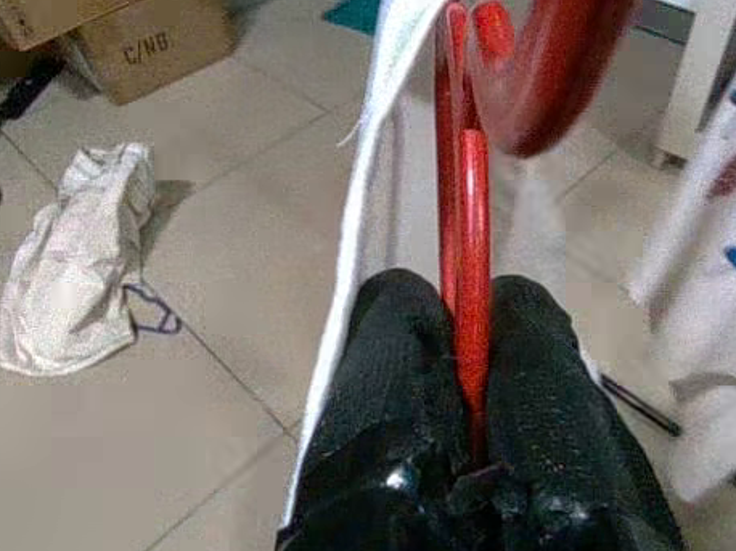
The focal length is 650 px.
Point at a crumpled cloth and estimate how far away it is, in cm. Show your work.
Position in the image: (76, 259)
Edges: (17, 249), (137, 267)
Apparent size = sqrt((137 - 17)**2 + (267 - 249)**2) = 121 px
Actual size ~ 20.9 cm
Distance from the camera = focal length * actual size / apparent size = 650 * 20.9 / 121 = 112.3 cm
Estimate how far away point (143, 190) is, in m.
1.10
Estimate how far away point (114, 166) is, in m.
1.12
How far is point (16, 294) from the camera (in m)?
1.04
